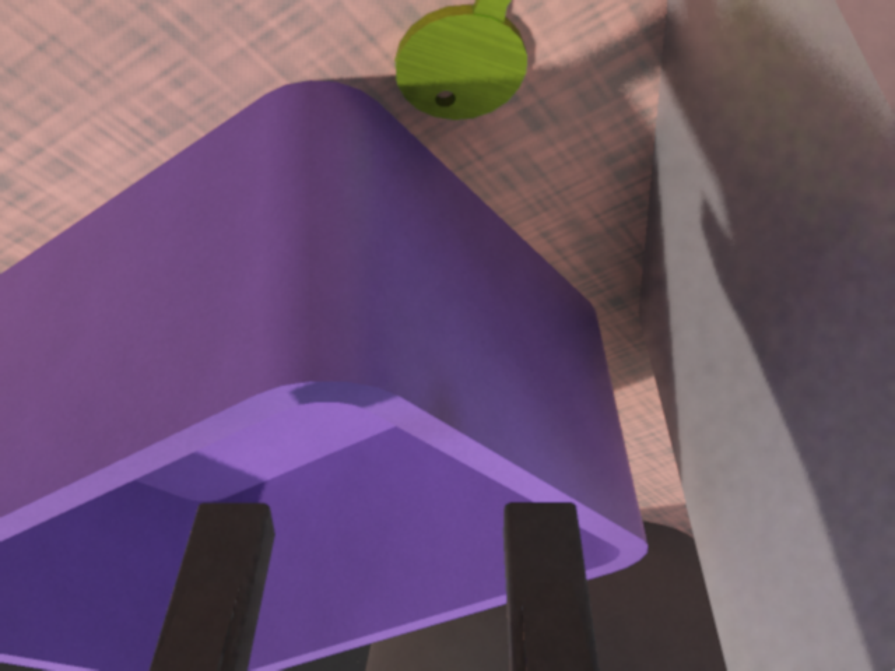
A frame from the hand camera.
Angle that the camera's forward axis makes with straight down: 57°
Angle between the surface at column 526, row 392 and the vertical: 0°
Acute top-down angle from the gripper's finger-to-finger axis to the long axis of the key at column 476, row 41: 74°
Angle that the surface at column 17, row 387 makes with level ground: 90°
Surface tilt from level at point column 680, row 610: 76°
